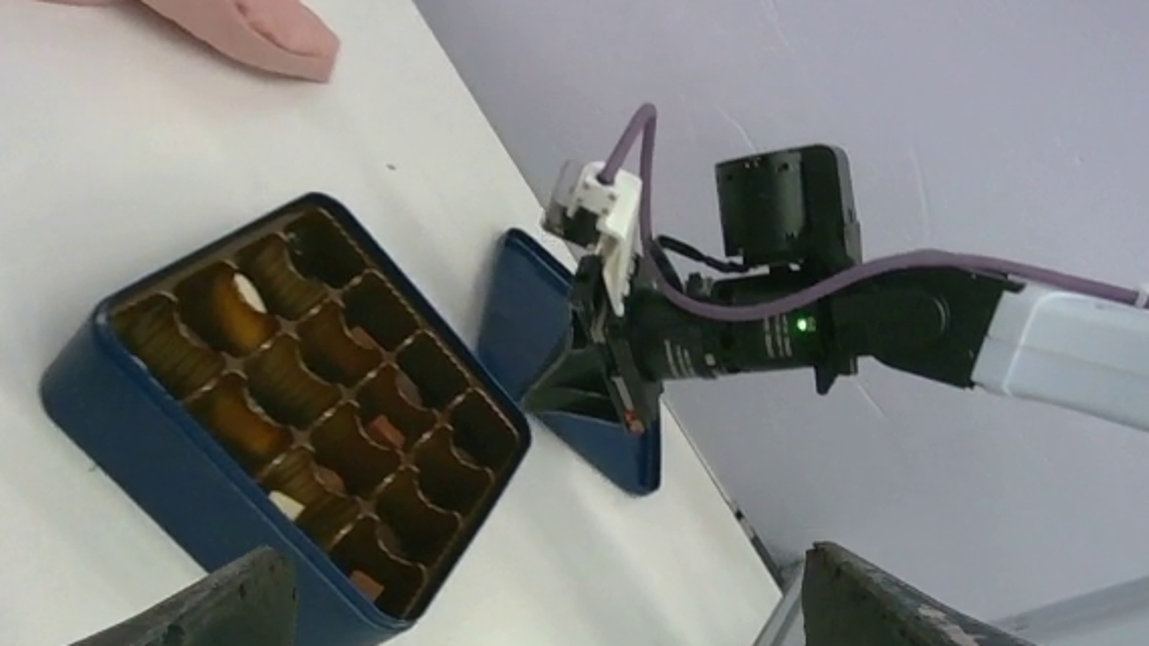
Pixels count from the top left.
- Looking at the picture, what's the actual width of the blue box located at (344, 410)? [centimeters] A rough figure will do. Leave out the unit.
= 18
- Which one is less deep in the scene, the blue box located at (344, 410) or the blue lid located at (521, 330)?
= blue box
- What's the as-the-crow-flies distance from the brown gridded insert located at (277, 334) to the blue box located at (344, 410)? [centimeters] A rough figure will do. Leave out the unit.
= 5
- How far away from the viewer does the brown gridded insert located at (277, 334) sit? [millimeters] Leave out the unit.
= 410
